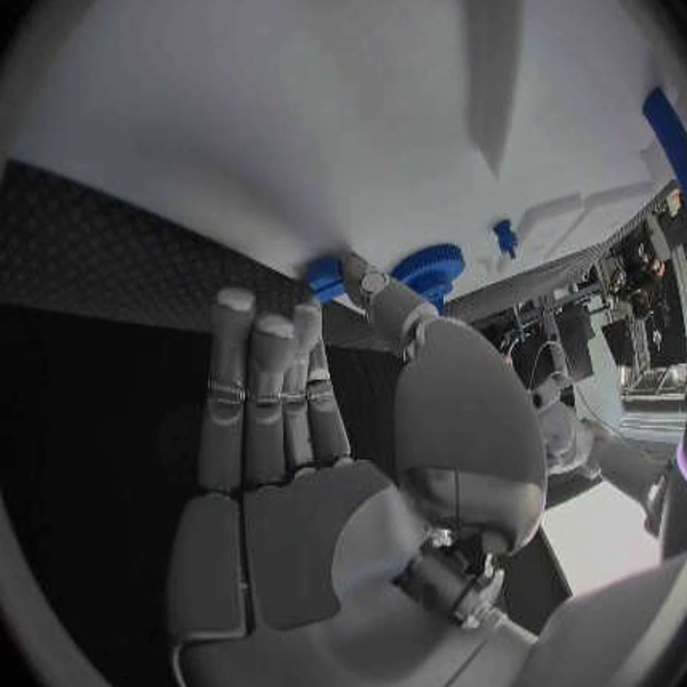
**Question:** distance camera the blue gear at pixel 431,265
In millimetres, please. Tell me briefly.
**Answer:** Roughly 135 mm from the viewpoint.

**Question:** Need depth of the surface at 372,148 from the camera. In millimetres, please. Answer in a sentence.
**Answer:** It's roughly 64 mm from the lens.

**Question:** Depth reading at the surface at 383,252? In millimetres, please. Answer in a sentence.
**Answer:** I'd say 132 mm.

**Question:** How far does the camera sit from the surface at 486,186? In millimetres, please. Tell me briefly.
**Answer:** Approximately 85 mm.

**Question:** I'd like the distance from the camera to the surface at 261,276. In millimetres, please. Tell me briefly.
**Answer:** Estimated at 130 mm.

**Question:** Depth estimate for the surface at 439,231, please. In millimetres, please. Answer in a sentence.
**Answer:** I'd say 121 mm.

